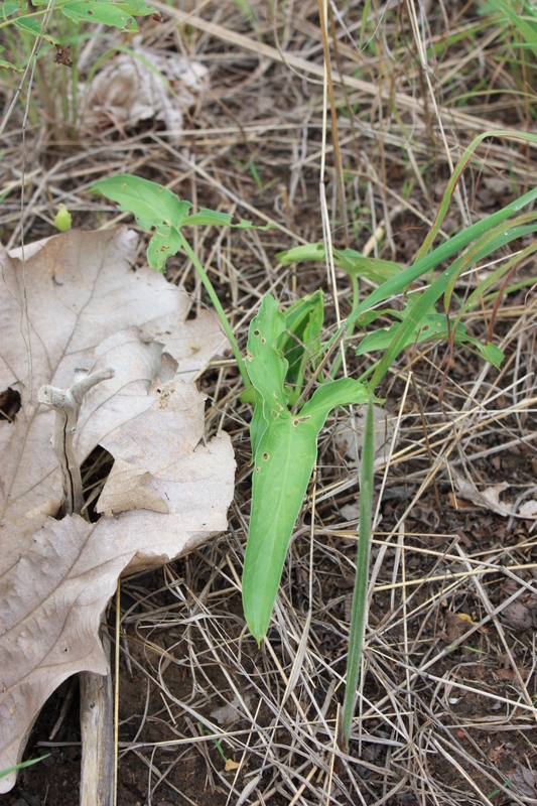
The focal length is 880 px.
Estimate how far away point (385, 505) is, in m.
0.445
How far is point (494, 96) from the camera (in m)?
0.607
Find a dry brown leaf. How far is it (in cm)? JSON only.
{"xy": [143, 89], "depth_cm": 61.0}
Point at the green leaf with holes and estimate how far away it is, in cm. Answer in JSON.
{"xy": [279, 460], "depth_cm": 37.1}
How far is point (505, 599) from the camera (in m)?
0.415
